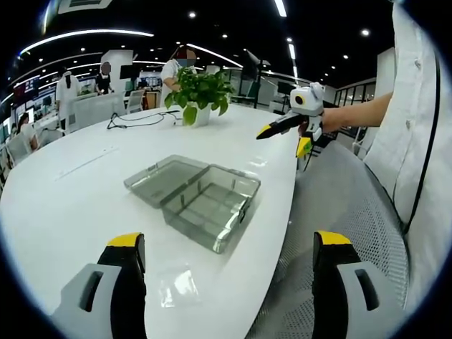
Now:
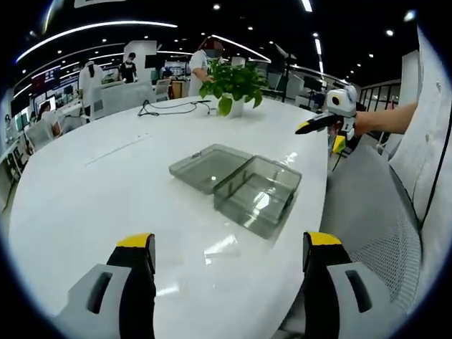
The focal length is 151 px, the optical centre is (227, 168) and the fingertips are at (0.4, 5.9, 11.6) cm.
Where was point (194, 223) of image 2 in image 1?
[146, 239]
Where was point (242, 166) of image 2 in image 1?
[195, 177]
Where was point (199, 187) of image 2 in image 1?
[149, 201]
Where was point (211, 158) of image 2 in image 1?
[168, 169]
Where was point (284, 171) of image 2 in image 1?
[241, 179]
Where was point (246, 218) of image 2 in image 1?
[197, 233]
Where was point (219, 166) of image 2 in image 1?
[173, 178]
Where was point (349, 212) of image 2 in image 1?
[320, 218]
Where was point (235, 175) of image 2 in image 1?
[186, 187]
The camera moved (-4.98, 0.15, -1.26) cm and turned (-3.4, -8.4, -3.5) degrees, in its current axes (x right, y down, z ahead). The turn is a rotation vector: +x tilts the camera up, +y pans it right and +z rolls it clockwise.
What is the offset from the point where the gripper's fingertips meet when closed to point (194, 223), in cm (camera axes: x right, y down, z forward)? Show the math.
Same point in image 1: (146, 239)
Lens distortion: too large to triangulate
Depth by eye ~ 23.1 cm
Right of the camera ~ -5.4 cm
Down from the camera ~ 9.0 cm
Offset = (right, down, depth) - fingertips = (-5.4, 9.0, 23.1) - (0.4, 5.9, 11.6) = (-5.8, 3.1, 11.5) cm
Between the fingers? no
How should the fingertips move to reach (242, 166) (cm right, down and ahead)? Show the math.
Same point in image 1: (195, 177)
Lens distortion: small
Corrected for the turn = (195, 177) rotated by (3.4, 8.4, 3.5) degrees = (217, 167)
Shift in x = 217 - 242 = -25 px
Pixels from centre = 217 - 227 = -10 px
Depth = (focal length * move right - pixels from centre * move ahead) / shift = (151 * (-4.98) - (-10) * (-1.26)) / (-25) = (-751.98 - 12.6) / (-25) = -764.58 / (-25) = 30.6 cm
Right of the camera = (x - centre x) * depth / focal length = (242 - 227) * 30.6 / 151 = 3.0 cm
Down from the camera = (y - centre y) * depth / focal length = (166 - 168) * 30.6 / 151 = -0.4 cm
Offset = (right, down, depth) - fingertips = (3.0, -0.4, 30.6) - (0.4, 5.9, 11.6) = (2.6, -6.3, 19.0) cm
Between the fingers? no
